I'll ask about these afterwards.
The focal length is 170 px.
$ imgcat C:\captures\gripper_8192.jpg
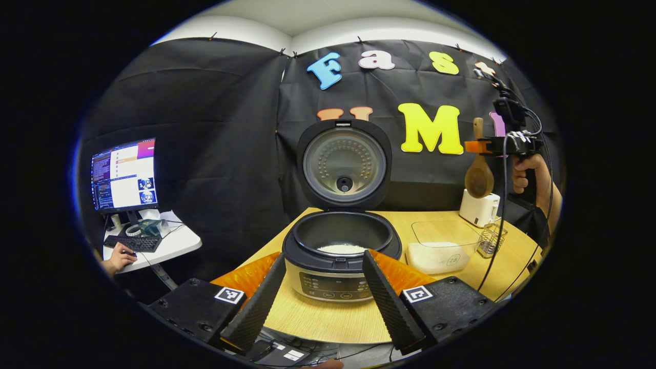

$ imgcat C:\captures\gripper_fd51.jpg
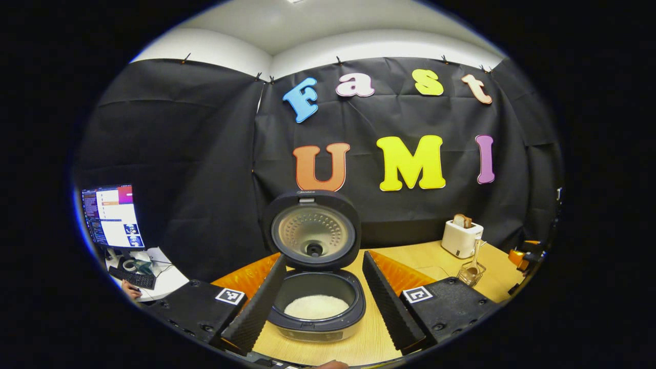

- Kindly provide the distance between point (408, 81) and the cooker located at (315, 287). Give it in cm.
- Roughly 107cm
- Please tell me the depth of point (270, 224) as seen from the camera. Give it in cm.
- Roughly 32cm
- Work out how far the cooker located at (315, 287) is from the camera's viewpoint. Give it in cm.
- Roughly 35cm
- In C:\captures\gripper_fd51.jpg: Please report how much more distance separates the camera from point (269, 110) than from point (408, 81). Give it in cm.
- Roughly 28cm
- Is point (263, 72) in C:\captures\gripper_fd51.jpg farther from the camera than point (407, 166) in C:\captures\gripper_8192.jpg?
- Yes
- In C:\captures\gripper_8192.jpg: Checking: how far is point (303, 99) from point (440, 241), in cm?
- Roughly 104cm
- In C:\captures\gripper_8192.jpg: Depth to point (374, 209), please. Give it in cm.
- Roughly 82cm
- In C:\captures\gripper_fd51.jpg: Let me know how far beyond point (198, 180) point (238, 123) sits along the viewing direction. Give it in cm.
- Roughly 17cm
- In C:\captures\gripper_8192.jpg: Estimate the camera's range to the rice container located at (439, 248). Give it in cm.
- Roughly 24cm
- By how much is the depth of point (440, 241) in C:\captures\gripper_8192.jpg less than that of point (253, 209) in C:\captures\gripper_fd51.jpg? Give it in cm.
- 51cm
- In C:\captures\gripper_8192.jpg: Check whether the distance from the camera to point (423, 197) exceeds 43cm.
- Yes
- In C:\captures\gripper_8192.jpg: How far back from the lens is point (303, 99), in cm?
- Roughly 84cm
